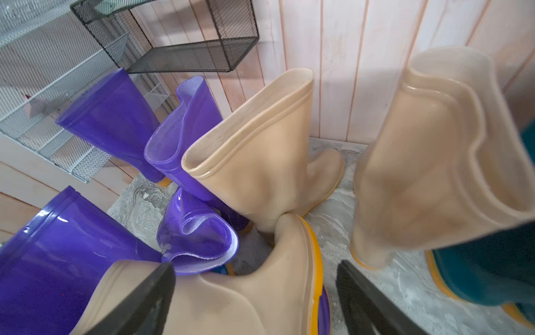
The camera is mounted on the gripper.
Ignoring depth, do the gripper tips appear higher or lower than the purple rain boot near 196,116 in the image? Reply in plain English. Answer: In the image, the gripper tips appear lower than the purple rain boot near 196,116.
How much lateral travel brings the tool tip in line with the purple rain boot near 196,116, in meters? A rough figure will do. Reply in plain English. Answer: The side offset from the fingertips to the purple rain boot near 196,116 works out to 0.08 m to the left.
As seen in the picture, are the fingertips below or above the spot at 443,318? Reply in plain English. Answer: The fingertips appear above the spot at 443,318 in the picture.
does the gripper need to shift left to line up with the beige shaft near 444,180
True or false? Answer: False.
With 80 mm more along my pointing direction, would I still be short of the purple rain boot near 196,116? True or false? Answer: True.
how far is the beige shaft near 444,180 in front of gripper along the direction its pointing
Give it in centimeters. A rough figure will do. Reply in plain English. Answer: Measured along the approach axis, the fingertips are short of the beige shaft near 444,180 by 6 cm.
